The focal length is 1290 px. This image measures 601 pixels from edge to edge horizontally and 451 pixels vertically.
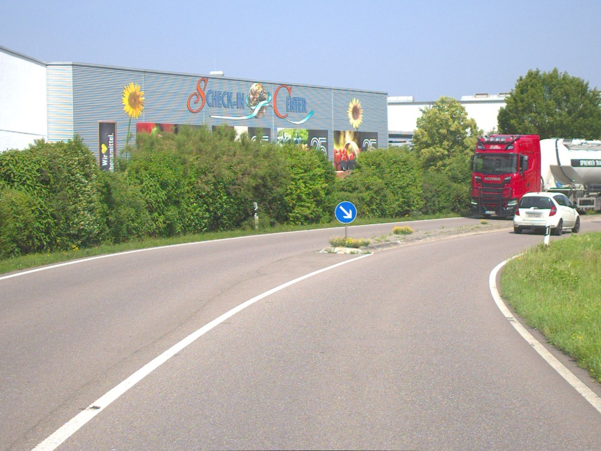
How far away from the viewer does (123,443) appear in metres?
8.02

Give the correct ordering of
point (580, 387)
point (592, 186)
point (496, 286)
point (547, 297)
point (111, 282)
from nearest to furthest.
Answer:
1. point (580, 387)
2. point (547, 297)
3. point (111, 282)
4. point (496, 286)
5. point (592, 186)

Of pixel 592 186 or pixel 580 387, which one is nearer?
pixel 580 387

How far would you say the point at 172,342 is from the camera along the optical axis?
1370 centimetres

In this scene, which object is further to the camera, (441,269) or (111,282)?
(441,269)

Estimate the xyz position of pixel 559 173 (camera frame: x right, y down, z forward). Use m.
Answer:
(12.78, -2.55, 63.52)

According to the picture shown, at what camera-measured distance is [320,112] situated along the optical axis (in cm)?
7271

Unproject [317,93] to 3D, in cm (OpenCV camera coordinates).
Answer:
(97, -738, 7223)

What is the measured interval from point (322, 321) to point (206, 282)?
6.50 m

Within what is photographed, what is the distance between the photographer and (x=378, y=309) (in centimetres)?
1848

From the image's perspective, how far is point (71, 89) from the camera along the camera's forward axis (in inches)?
2213

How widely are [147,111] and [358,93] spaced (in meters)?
19.5

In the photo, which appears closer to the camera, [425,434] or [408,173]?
[425,434]

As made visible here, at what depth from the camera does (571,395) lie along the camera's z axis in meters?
10.4

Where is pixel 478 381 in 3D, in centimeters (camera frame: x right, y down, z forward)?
(155, 135, 1118)

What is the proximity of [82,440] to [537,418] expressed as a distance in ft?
10.9

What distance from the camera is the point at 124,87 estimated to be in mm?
58355

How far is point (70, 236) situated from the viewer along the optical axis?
3021cm

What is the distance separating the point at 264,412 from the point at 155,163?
2957 cm

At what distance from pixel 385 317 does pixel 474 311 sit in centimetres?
210

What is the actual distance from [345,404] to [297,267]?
17885 millimetres

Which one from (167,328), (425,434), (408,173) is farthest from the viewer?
(408,173)

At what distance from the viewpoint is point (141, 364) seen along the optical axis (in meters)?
11.7
